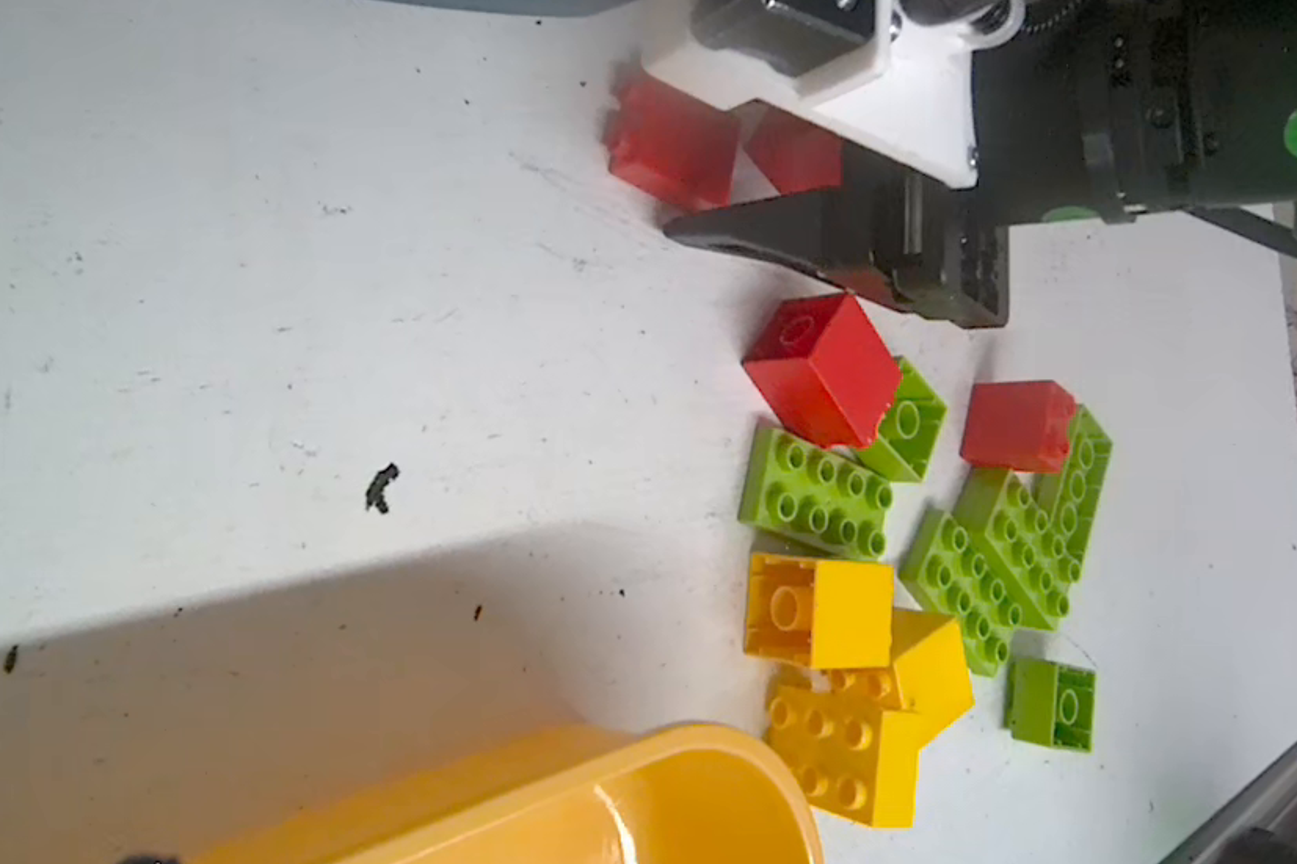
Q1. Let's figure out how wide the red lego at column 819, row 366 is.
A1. The width across the red lego at column 819, row 366 works out to 4.3 centimeters.

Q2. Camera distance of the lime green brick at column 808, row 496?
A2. The lime green brick at column 808, row 496 lies at roughly 36.5 centimeters from the camera.

